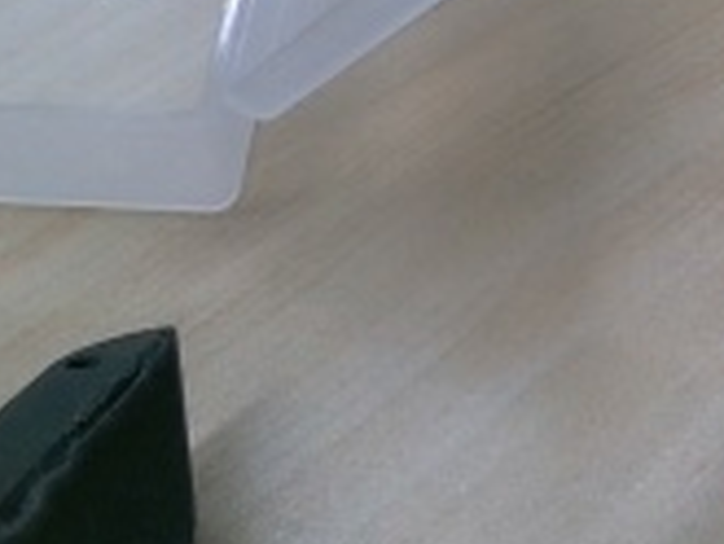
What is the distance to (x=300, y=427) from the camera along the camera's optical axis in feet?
0.361

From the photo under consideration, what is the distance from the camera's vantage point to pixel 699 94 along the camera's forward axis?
13.2cm

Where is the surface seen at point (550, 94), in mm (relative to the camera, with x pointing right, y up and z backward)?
(27, 25, -133)

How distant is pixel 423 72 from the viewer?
0.137 meters

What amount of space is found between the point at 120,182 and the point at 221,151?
0.015 metres

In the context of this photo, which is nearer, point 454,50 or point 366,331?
point 366,331

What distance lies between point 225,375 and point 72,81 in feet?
0.174

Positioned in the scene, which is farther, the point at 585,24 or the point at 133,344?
the point at 585,24

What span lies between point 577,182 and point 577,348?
2.5cm

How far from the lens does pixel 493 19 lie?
0.465 feet

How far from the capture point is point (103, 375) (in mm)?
82

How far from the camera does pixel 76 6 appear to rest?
149mm

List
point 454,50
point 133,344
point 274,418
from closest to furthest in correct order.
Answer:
1. point 133,344
2. point 274,418
3. point 454,50

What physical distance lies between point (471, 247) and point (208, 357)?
35 mm

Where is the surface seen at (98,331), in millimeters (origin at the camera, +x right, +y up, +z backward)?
(-31, -7, -119)

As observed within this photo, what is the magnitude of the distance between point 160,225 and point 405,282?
33 millimetres

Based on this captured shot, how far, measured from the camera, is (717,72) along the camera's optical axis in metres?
0.134

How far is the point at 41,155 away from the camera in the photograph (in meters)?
0.121

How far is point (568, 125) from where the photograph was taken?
0.428 ft

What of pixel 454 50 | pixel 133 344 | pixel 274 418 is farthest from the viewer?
pixel 454 50

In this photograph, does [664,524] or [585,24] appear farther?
[585,24]

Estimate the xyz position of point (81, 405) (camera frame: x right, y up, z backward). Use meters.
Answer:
(-0.022, -0.011, -0.077)

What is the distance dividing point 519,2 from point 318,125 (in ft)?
0.122
